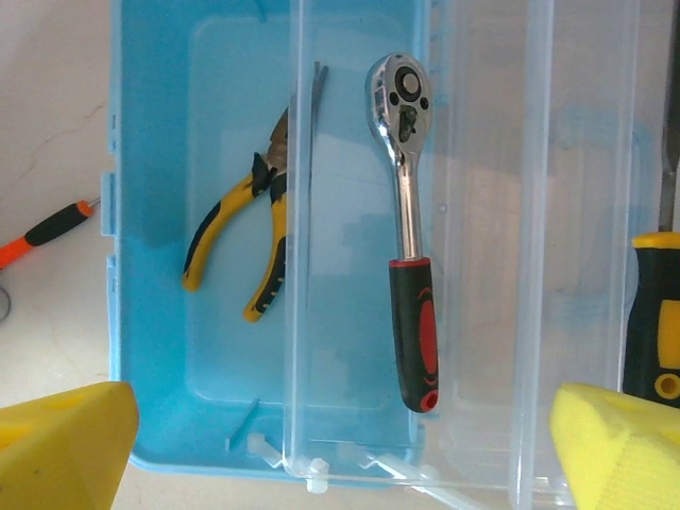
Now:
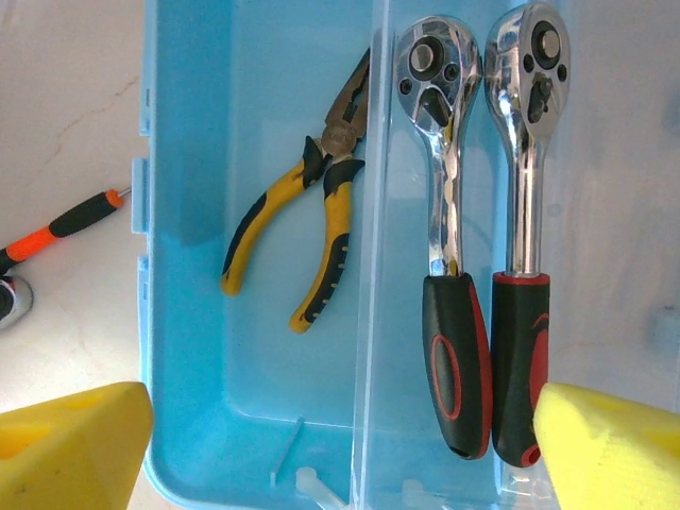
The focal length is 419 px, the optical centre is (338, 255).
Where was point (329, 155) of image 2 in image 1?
[274, 168]
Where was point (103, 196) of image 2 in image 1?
[74, 206]
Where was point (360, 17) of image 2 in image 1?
[298, 52]
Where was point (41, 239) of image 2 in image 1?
[18, 248]
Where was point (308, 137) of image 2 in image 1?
[256, 153]
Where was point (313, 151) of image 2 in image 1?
[261, 165]
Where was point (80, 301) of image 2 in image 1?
[53, 302]
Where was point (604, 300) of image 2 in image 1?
[506, 285]
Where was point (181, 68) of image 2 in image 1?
[142, 97]
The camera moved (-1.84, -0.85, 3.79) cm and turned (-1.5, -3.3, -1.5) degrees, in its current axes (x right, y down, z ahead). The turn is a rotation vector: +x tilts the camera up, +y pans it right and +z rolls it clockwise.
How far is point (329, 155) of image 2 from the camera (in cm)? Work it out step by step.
In image 1: (274, 168)
Lens distortion: small
With the camera's turn undone = (274, 168) rotated by (1.5, 3.3, 1.5) degrees = (301, 156)
Shift in x = 301 − 329 = -28 px
Pixels from centre = 301 − 338 = -37 px
Depth = (focal length × move right − pixels from centre × move ahead) ÷ shift = (419 × (-1.84) − (-37) × 3.79) ÷ (-28) = (-770.96 − (-140.23)) ÷ (-28) = -630.73 ÷ (-28) = 22.5 cm
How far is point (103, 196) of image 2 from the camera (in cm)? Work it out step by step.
In image 1: (74, 206)
Lens distortion: small
With the camera's turn undone = (74, 206) rotated by (1.5, 3.3, 1.5) degrees = (107, 190)
Shift in y = 190 − 196 = -6 px, too small to triangulate
Estimated depth ≈ 24.1 cm
